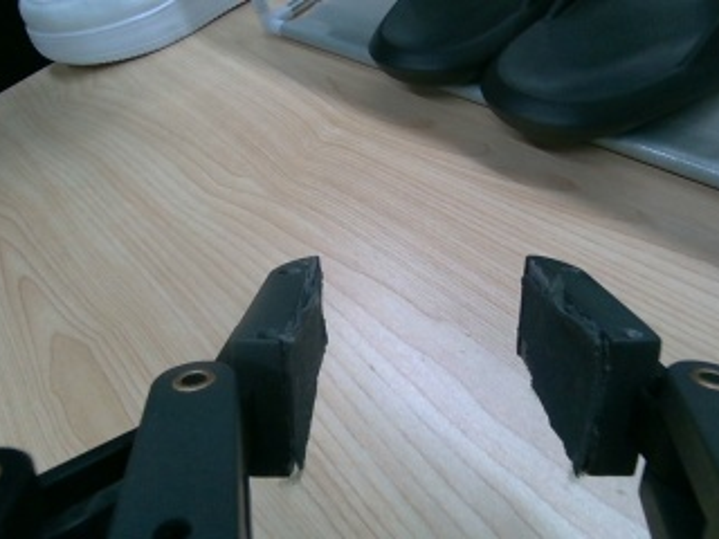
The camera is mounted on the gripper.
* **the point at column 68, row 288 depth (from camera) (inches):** 10.7
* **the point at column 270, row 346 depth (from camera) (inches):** 2.8
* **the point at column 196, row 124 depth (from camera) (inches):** 13.5
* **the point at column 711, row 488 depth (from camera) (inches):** 2.0
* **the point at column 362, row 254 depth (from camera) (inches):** 9.3
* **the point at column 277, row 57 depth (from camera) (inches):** 14.7
